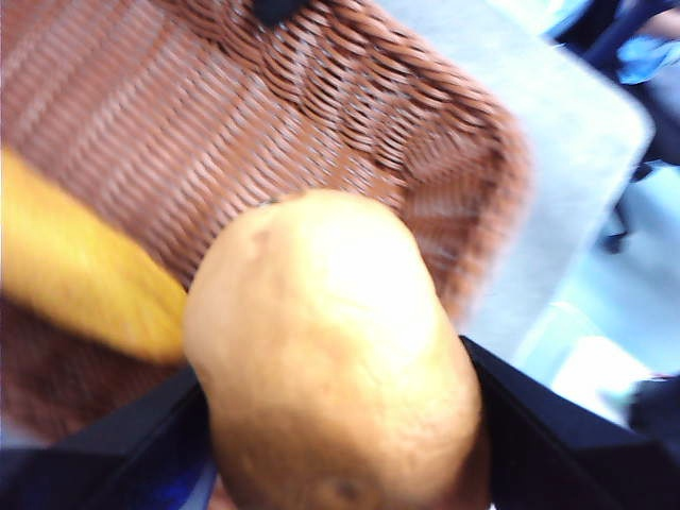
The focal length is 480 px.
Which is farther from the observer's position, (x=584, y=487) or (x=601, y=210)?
(x=601, y=210)

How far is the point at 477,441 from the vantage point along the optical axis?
0.099 metres

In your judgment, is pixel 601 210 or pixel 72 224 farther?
pixel 601 210

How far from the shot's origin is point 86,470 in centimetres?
7.9

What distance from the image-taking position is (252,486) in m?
0.092

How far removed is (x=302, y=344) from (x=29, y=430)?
199mm

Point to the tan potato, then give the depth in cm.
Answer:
[335,362], 8.4 cm

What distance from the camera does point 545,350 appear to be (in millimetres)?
418

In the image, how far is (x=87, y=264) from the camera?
0.232 m

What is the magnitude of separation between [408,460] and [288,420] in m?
0.022

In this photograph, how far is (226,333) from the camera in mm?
91

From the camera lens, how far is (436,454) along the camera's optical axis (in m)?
0.088

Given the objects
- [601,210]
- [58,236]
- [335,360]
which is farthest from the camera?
[601,210]

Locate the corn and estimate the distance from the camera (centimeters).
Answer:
(74, 272), 22.9 centimeters

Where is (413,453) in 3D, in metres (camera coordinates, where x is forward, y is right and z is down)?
(0.085, 0.012, 0.035)

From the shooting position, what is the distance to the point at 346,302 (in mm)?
86

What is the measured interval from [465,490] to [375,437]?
0.027 metres

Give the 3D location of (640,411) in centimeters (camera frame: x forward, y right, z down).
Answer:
(40.2, 24.2, 12.9)

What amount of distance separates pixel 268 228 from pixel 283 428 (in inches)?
1.47
